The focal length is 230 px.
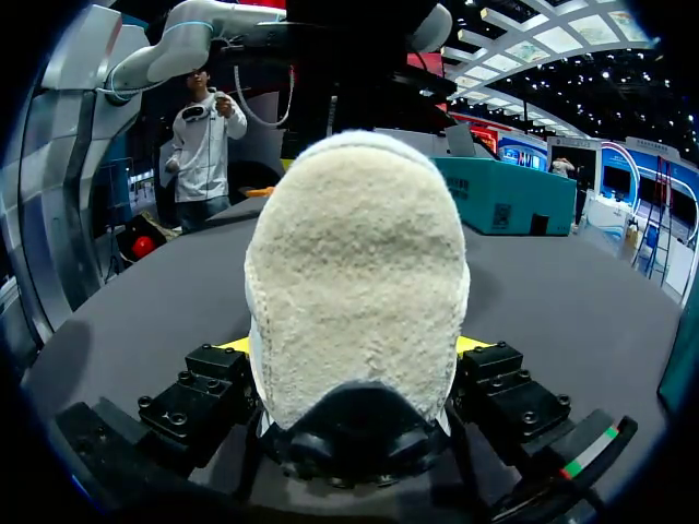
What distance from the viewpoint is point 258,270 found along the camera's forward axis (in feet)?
0.20

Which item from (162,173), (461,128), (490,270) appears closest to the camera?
(490,270)

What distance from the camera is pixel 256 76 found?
7.494 ft

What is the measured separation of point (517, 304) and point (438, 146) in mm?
2683

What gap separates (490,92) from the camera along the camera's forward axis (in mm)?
3841

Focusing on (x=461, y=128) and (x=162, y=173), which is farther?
(x=162, y=173)

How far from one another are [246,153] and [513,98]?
243.45 inches

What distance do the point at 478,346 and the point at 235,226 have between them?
1.567 ft

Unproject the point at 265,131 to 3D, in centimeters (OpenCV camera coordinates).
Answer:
(-97.9, -138.3, 226.0)

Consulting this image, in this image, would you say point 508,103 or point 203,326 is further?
point 508,103

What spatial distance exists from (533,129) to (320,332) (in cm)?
680.2

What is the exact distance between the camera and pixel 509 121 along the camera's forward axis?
408.0 cm

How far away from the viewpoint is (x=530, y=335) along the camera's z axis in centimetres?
13.9

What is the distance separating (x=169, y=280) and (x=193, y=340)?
0.14 m

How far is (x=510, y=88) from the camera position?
364.3cm

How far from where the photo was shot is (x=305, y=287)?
0.189ft

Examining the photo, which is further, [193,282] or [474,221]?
[474,221]

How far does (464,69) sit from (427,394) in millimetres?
5995

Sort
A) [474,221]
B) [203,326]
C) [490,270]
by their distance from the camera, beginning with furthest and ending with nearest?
[474,221] > [490,270] > [203,326]

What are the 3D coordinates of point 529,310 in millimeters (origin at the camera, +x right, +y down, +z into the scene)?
(170, 56, 169)

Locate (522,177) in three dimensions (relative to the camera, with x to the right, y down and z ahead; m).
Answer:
(0.322, -0.142, 0.332)

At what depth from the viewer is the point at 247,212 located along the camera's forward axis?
56.6cm

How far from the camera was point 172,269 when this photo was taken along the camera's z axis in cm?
25.3
